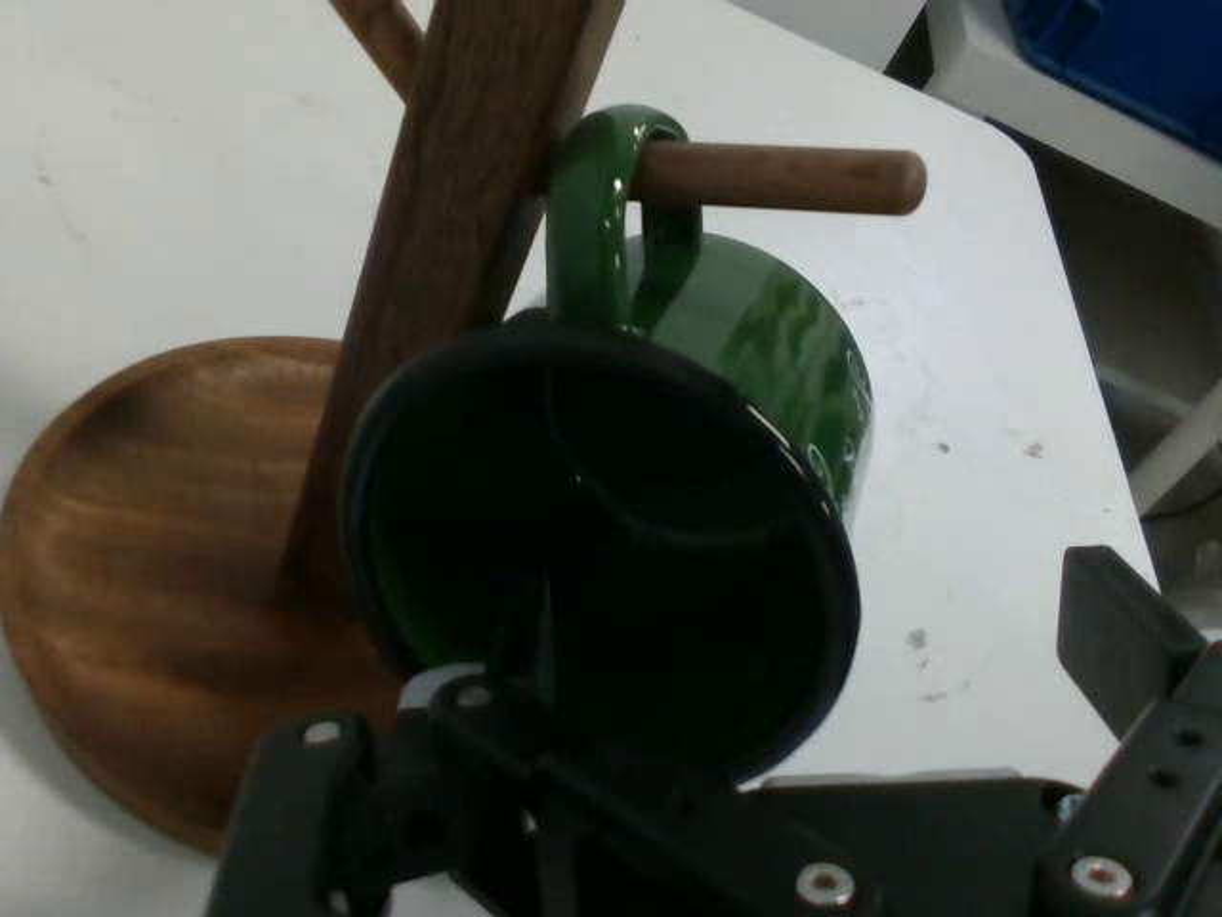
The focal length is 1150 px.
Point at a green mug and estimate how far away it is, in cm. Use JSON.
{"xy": [600, 488], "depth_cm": 24.4}
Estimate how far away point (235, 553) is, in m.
0.265
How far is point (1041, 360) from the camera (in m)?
0.509
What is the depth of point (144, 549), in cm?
25.8
